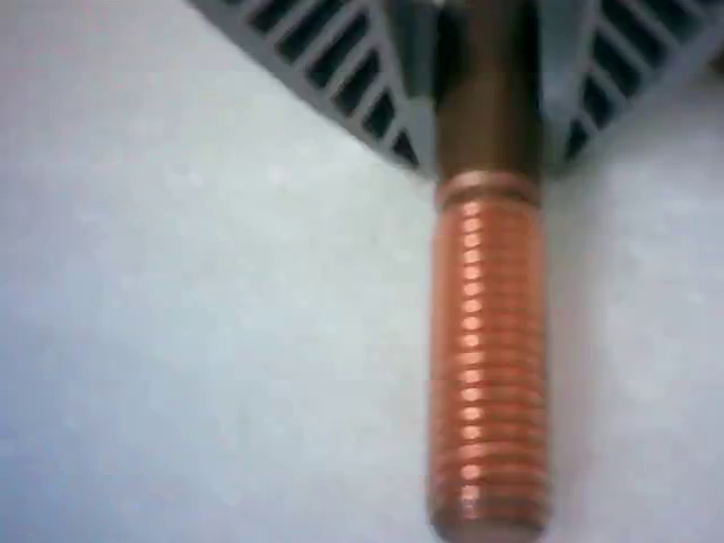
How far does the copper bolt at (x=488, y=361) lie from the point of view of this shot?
8.5 cm.
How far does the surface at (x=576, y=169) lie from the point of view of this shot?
11.8 cm.
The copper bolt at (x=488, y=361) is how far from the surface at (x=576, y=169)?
5.8 cm.
